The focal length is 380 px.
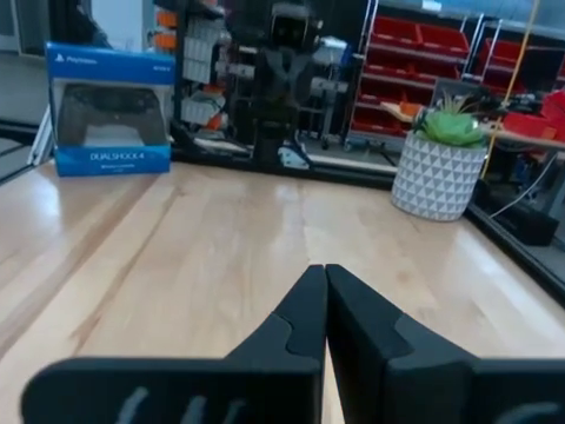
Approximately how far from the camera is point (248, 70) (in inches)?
18.61

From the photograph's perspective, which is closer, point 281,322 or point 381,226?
point 281,322

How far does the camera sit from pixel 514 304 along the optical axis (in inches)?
16.56

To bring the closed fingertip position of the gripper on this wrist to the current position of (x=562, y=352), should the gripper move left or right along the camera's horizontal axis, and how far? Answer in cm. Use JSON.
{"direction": "right", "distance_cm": 25.4}

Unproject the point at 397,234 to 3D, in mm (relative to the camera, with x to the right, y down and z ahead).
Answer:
(167, 33, 549)

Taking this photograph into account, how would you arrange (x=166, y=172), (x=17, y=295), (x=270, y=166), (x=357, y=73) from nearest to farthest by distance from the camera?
(x=17, y=295), (x=166, y=172), (x=270, y=166), (x=357, y=73)

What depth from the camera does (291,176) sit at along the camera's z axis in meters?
0.717

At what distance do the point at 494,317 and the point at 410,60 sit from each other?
3981mm

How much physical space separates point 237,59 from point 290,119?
0.227m

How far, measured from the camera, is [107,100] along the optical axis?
56.1 centimetres

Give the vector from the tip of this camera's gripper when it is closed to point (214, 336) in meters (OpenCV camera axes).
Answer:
(-0.068, 0.083, 0.204)

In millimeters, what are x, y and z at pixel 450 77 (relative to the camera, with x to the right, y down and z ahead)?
(1726, -1384, 3867)

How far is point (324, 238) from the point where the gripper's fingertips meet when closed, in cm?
39.8

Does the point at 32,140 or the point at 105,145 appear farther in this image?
the point at 32,140

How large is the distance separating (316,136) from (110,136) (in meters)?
3.686

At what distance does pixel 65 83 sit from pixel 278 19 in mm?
304

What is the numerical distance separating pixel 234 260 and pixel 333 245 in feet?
0.448

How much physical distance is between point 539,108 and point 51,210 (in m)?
3.135

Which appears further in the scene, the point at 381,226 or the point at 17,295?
the point at 381,226

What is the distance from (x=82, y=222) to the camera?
1.484 feet

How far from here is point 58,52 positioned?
49.8 cm

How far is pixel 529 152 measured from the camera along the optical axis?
3.369m

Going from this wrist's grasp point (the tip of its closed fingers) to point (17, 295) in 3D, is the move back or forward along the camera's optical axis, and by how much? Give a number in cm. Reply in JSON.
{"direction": "forward", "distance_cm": 21.4}

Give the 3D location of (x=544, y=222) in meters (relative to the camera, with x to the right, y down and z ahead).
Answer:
(1.798, 0.069, 2.557)

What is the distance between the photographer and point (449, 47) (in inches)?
147.43

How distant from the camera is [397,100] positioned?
3924 millimetres

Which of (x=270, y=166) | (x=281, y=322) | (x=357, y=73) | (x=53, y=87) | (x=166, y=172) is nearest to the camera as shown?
(x=281, y=322)
